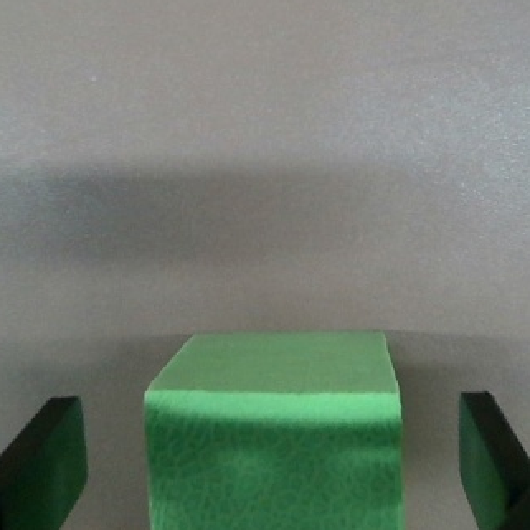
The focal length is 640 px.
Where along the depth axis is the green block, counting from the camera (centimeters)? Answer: It's roughly 14.2cm from the lens.
